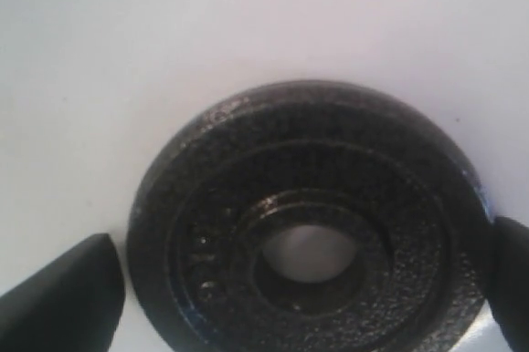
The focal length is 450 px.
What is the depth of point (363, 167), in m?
0.099
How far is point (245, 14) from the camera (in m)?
0.107
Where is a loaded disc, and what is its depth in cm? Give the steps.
Position in the image: (332, 166)
Opposite edges: (128, 241), (489, 241)
Size in the image = 489 - 128 = 361 px
Real size: about 8.4 cm
Distance = focal length * real size / size in the image = 450 * 8.4 / 361 = 10.5 cm
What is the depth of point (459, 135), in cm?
11.5
